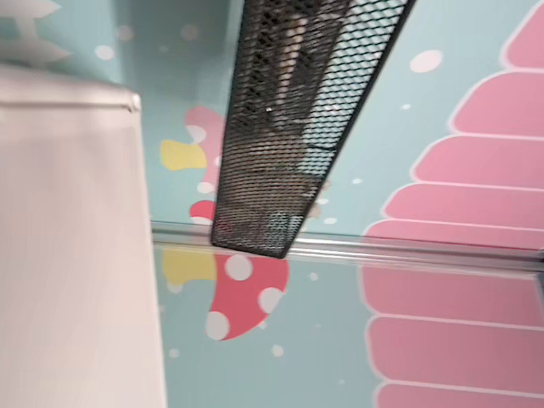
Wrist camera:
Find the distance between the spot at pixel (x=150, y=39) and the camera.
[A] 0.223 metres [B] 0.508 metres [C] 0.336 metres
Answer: B
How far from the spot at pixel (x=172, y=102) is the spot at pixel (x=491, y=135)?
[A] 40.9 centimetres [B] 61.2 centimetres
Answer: A
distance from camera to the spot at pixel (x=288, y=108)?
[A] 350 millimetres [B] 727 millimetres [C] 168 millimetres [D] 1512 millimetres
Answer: A
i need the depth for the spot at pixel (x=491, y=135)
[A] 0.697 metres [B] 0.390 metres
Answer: A
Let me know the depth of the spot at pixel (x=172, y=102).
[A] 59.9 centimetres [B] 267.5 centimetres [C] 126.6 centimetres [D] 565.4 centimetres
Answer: A
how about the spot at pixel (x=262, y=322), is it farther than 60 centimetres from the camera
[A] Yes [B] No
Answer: A
